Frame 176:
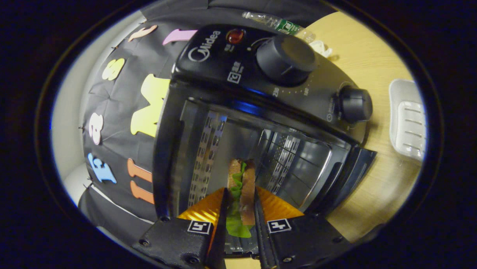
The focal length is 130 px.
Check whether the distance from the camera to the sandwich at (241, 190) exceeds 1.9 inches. yes
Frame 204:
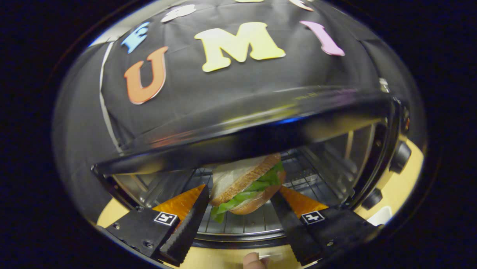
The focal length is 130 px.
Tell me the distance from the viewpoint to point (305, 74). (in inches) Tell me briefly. Roughly 17.0 inches from the viewpoint.
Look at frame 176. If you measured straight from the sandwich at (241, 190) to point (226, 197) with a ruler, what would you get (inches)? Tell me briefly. Straight line: 0.7 inches.
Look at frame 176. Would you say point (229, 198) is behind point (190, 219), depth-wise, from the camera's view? yes
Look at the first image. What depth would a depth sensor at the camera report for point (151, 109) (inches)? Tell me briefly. Looks like 19.4 inches.
